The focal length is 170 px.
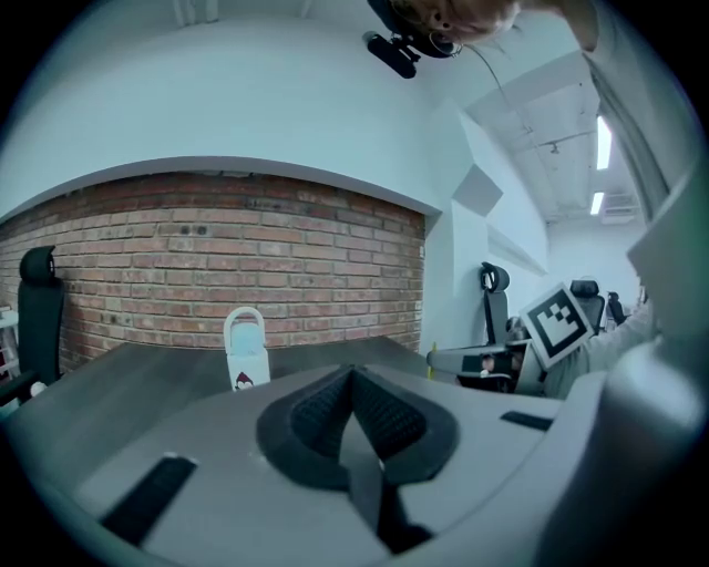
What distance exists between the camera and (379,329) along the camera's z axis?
793 millimetres

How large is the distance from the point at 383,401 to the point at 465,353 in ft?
0.473

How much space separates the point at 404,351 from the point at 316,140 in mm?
880

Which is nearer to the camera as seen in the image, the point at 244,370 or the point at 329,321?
the point at 244,370

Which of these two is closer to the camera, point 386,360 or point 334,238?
point 386,360

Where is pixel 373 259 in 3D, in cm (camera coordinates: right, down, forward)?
(9.3, -10.6, 77.0)

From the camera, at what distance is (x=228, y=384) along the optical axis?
1.104 feet

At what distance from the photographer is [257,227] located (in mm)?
555

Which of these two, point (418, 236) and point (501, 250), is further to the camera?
point (501, 250)

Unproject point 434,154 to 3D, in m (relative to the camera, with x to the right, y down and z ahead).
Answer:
(0.465, -0.736, 0.765)

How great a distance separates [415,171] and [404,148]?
12.6cm

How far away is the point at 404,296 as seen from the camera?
0.855 m

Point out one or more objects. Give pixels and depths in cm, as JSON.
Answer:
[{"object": "container", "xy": [247, 349], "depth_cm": 27.8}]

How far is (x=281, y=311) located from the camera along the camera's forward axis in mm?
603

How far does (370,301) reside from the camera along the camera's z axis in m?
0.767

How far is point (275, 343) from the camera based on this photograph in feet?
1.937

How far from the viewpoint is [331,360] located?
532 mm

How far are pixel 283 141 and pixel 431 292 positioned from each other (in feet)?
3.143
